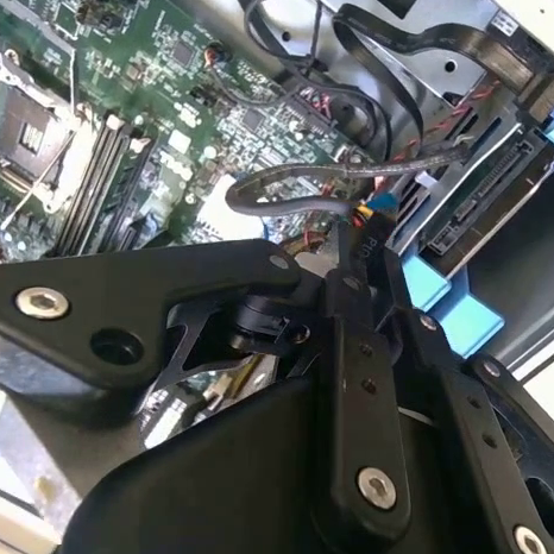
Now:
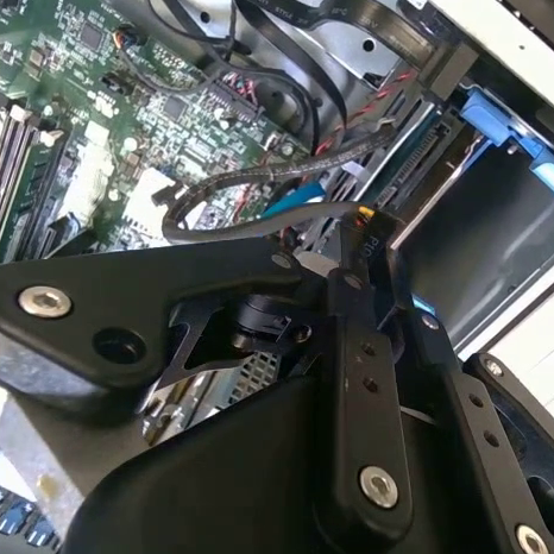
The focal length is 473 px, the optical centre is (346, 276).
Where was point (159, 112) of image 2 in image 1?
[238, 123]
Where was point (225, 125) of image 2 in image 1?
[299, 136]
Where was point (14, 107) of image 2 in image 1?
[111, 116]
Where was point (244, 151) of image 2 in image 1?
[314, 161]
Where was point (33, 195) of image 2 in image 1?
[119, 197]
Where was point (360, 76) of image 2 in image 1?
[440, 95]
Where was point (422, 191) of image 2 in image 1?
[501, 205]
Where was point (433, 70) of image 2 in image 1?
[530, 95]
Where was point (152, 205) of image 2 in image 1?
[225, 207]
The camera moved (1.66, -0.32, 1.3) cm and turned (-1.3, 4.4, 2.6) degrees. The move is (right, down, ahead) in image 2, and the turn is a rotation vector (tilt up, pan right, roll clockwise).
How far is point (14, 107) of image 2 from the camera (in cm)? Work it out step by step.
Match in image 1: (111, 116)
Lens distortion: small
With the camera's turn undone = (111, 116) rotated by (1.3, -4.4, -2.6) degrees = (54, 109)
Shift in x = 54 − 14 = 40 px
Pixels from centre = 54 − 346 = -292 px
Depth = (focal length × move right − pixels from centre × move ahead) / shift = (473 × 1.66 − (-292) × 1.3) / 40 = (785.18 − (-379.6)) / 40 = 1164.78 / 40 = 29.1 cm
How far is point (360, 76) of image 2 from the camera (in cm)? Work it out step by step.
Match in image 1: (440, 95)
Lens distortion: small
With the camera's turn undone = (440, 95) rotated by (1.3, -4.4, -2.6) degrees = (395, 82)
Shift in x = 395 − 360 = 35 px
Pixels from centre = 395 − 346 = 49 px
Depth = (focal length × move right − pixels from centre × move ahead) / shift = (473 × 1.66 − 49 × 1.3) / 35 = (785.18 − 63.7) / 35 = 721.48 / 35 = 20.6 cm
